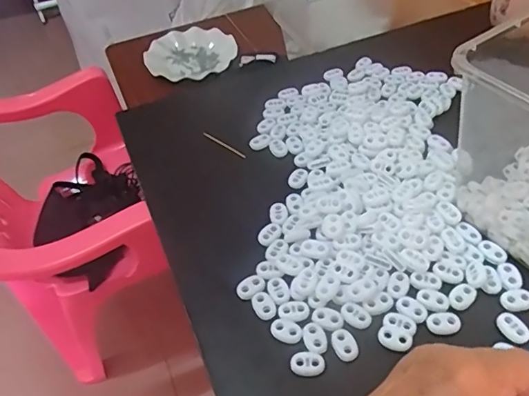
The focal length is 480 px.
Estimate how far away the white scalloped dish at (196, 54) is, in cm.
99.8
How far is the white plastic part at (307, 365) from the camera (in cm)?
32.5
